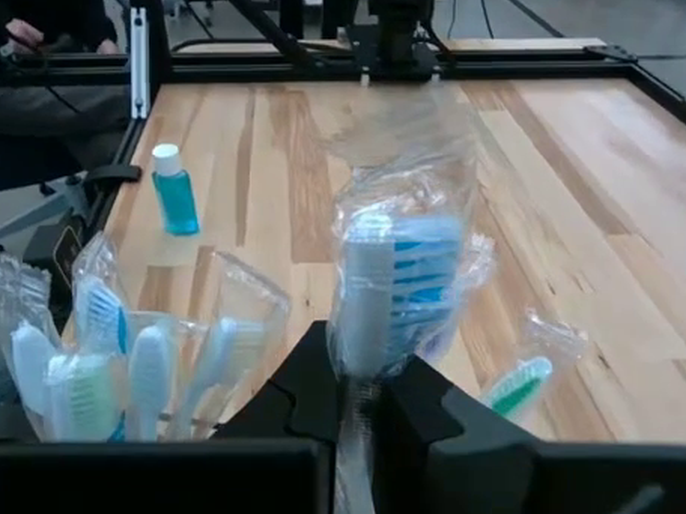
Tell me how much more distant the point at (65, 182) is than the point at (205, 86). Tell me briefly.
89.3 centimeters behind.
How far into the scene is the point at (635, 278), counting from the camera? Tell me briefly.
Looks like 46.7 centimeters.
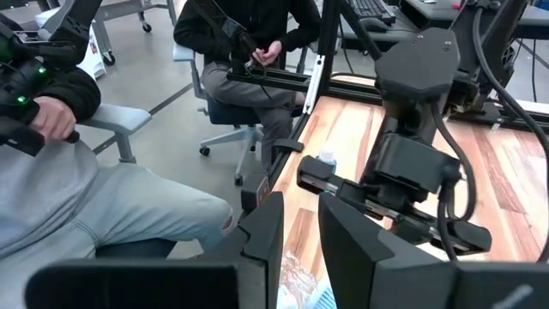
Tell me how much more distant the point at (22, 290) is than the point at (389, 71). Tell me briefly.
28.1 centimeters behind.
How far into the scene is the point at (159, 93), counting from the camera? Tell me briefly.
Looks like 272.7 centimeters.
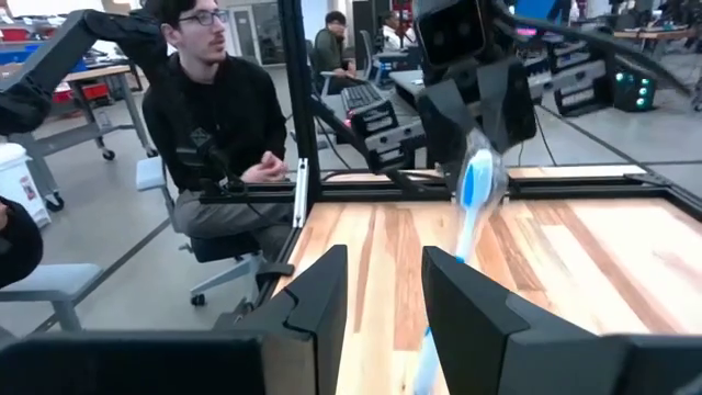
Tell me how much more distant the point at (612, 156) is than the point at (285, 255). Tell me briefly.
262.4 centimeters behind.
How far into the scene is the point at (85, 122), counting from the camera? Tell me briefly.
Looks like 444.3 centimeters.
